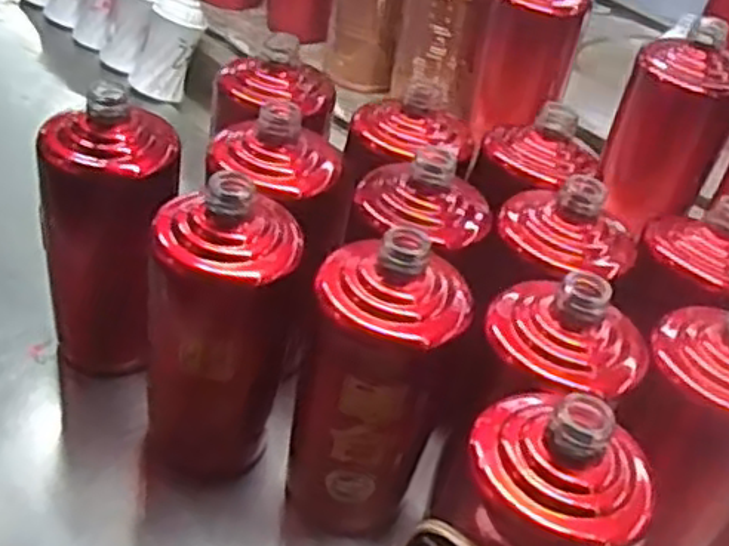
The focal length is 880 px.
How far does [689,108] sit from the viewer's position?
654mm

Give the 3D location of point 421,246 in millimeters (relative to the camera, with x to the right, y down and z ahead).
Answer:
(29, -13, 443)

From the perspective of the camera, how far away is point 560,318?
442 mm

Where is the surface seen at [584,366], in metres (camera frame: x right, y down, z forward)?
(0.109, 0.046, 0.442)

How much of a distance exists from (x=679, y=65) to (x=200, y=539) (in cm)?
46.6

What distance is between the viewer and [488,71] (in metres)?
0.76

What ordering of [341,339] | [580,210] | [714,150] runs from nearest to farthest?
[341,339]
[580,210]
[714,150]

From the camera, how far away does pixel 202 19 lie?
2.821 ft

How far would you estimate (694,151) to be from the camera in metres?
0.67

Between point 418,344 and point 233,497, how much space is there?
17.3 centimetres

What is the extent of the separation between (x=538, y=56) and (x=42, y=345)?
46.0 cm

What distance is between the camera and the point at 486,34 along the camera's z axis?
74.5cm

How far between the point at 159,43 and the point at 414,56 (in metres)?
0.25

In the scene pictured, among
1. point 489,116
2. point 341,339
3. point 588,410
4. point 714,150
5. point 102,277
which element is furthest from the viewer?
point 489,116

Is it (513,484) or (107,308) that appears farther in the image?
(107,308)

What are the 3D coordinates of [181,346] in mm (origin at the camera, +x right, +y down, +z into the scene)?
(-99, 40, 470)

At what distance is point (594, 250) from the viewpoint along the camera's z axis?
522mm

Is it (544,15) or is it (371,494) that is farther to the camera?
(544,15)

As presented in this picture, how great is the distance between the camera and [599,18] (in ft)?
3.51

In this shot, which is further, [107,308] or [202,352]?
[107,308]

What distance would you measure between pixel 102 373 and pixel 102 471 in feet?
0.28

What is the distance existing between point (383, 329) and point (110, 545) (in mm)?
208

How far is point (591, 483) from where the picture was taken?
1.236ft
